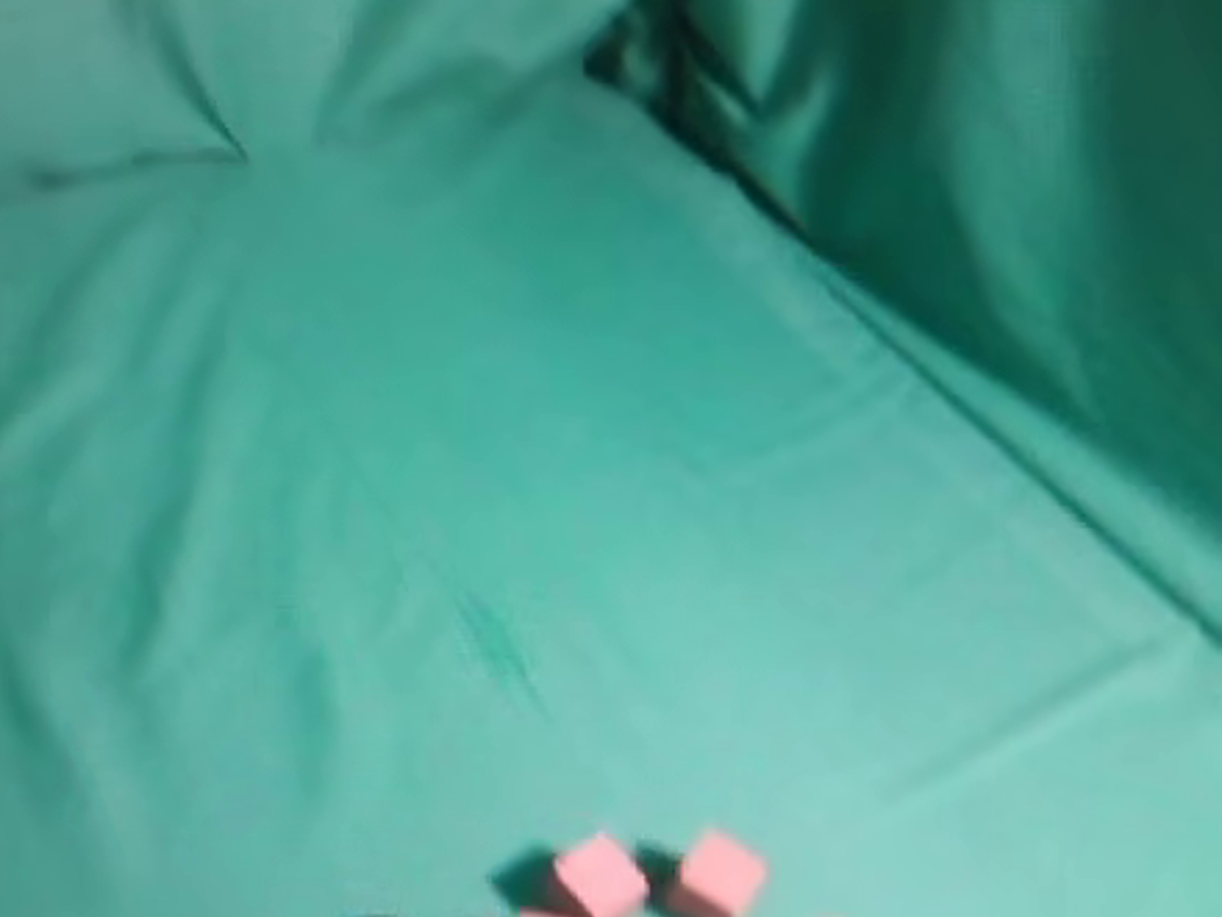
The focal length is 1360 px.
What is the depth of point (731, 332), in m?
0.88
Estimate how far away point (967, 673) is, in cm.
71.6
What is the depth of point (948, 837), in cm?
65.0
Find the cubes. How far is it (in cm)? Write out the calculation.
Location: (717, 879)
Edges: (682, 863), (749, 907)
Size in the image = √((749 - 682)² + (907 - 863)²) = 80 px
Physical size ≈ 3.3 cm
Depth = focal length × physical size / size in the image = 1360 × 3.3 / 80 = 56.1 cm
